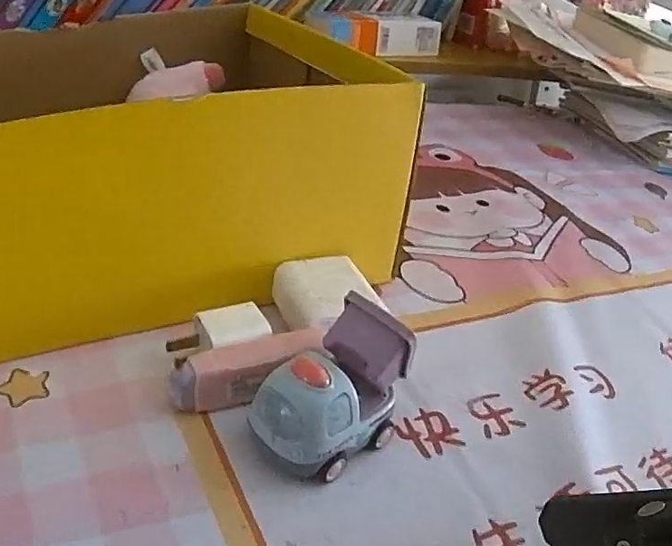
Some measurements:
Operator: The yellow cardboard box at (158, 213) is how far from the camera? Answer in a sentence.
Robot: I'd say 290mm.
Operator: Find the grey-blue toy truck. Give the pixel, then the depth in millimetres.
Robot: (321, 412), 244mm
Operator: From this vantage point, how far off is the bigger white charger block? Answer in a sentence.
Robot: I'd say 323mm.
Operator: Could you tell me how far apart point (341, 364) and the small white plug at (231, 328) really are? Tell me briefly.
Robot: About 54mm apart.
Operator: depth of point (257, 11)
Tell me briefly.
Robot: Around 466mm.
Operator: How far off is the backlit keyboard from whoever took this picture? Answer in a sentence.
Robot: The camera can't see the backlit keyboard from here.
